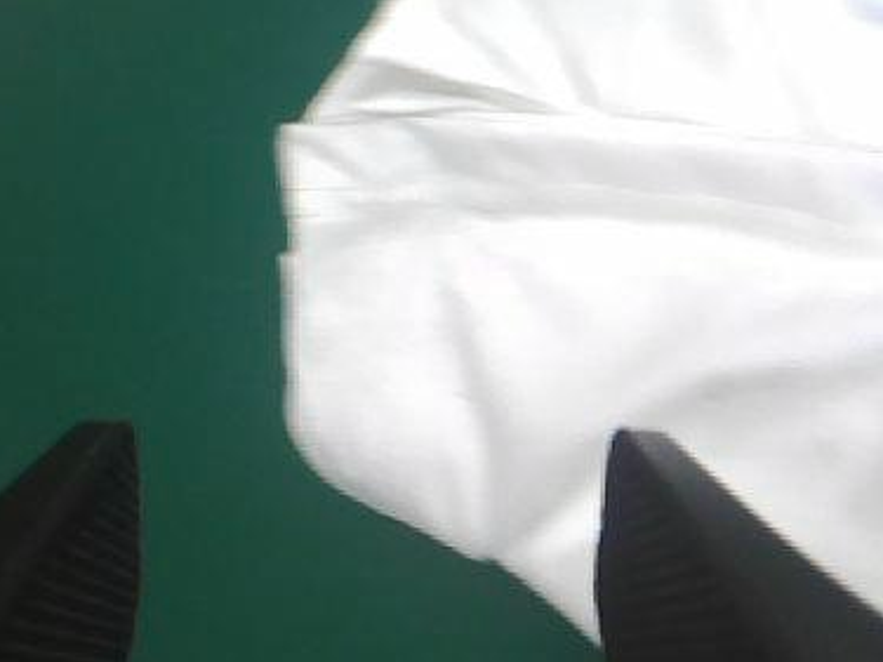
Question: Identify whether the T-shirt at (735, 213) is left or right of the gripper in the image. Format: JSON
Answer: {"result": "right"}

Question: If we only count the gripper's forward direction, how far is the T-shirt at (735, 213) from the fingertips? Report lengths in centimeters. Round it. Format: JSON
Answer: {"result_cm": 14}

